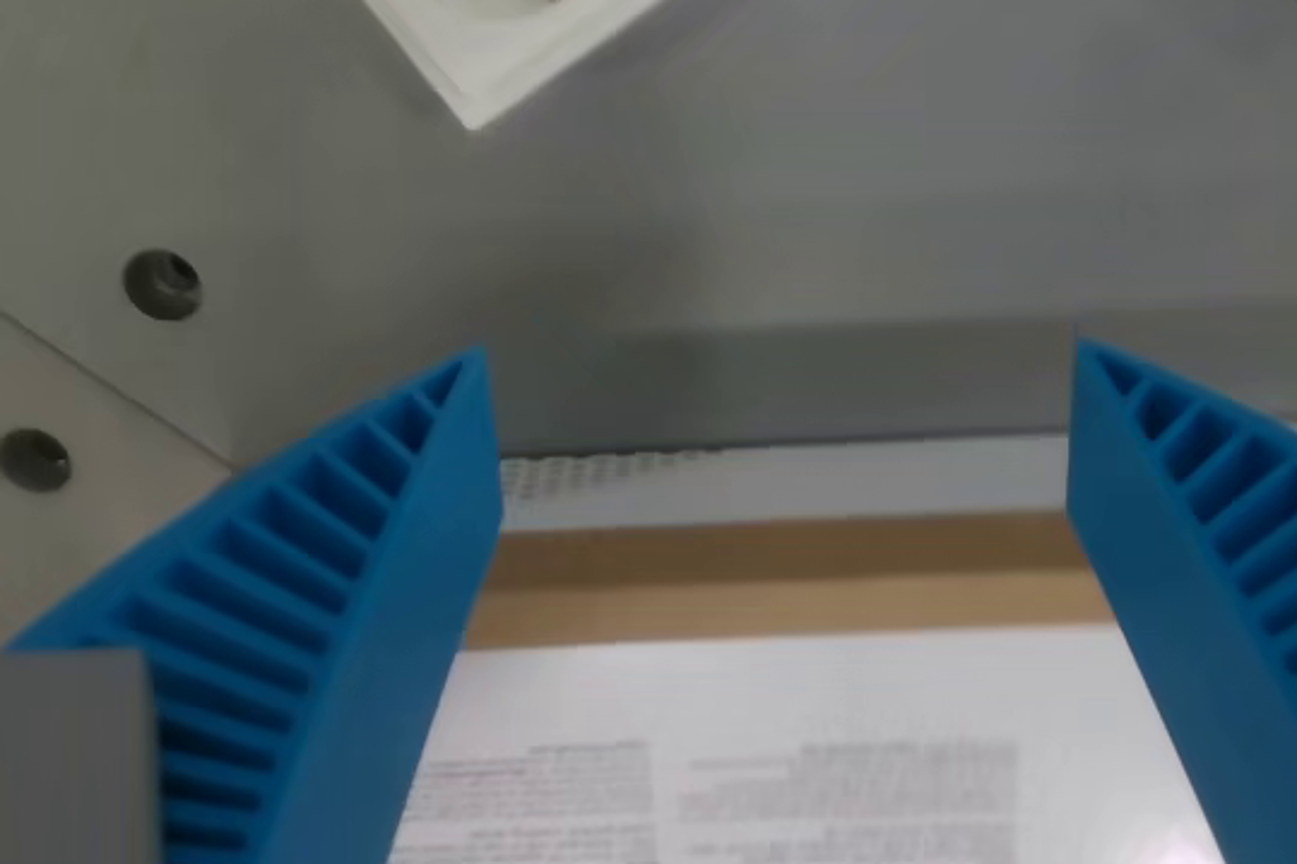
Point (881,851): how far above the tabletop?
approximately 0.06 meters

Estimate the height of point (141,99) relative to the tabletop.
approximately 0.00 meters

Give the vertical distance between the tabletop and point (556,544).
approximately 0.04 meters

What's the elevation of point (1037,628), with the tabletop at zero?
approximately 0.06 meters

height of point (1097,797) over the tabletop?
approximately 0.06 meters

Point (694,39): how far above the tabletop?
approximately 0.00 meters

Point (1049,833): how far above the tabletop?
approximately 0.06 meters

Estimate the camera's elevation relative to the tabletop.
approximately 0.31 meters

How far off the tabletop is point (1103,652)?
approximately 0.06 meters

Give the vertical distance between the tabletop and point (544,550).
approximately 0.04 meters

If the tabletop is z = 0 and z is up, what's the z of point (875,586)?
approximately 0.06 meters

